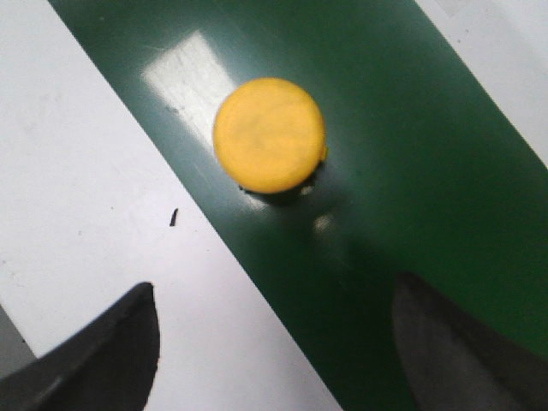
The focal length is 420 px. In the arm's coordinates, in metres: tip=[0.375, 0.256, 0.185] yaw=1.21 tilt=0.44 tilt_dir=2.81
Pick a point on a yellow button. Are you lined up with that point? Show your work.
Yellow button: pixel (269, 130)
Going straight down, the gripper lands at: (283, 275)
Error right in the image ≈ -0.002 m
Error up in the image ≈ 0.054 m
Image right, in the arm's axes = (cos(yaw), sin(yaw)) = (cos(1.21), sin(1.21)) = (0.353, 0.936)
Image up, in the arm's axes = (-sin(yaw), cos(yaw)) = (-0.936, 0.353)
Move = error right × image right + error up × image up = -0.002 × (0.353, 0.936) + 0.054 × (-0.936, 0.353) = (-0.051, 0.017) m
Goal = tip + move = (0.375, 0.256) + (-0.051, 0.017) = (0.324, 0.273) m
Length of the move = √((-0.051)² + 0.017²) = 0.054 m
Lined up (within 0.02 m)? 0.054 ≥ 0.02, so no
